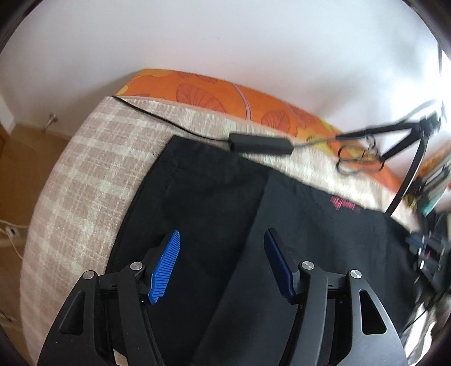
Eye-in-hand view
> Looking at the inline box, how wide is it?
20 millimetres.
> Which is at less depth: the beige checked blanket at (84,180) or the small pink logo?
The beige checked blanket.
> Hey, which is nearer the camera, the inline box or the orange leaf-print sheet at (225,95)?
The inline box.
